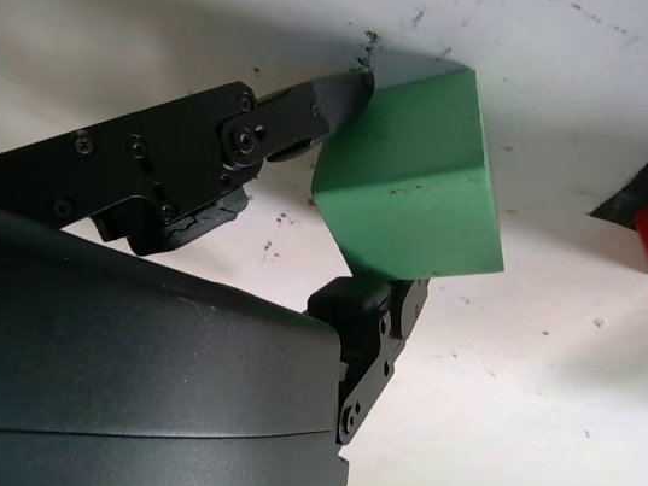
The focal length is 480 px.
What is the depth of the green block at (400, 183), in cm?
11.7
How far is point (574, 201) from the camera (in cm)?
17.9
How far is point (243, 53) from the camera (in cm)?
16.4
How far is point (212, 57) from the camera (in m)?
0.167
